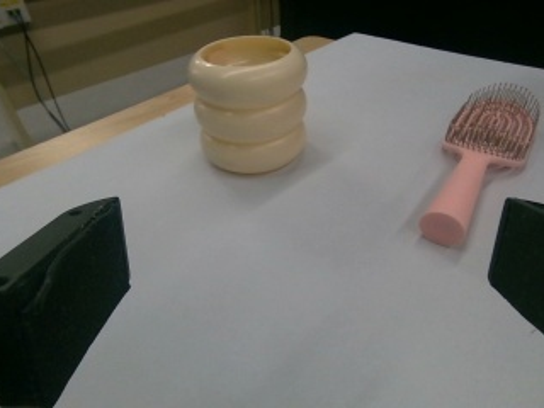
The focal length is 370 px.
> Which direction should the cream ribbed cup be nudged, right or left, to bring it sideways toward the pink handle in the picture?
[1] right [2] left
1
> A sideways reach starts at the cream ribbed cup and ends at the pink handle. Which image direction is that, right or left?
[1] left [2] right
2
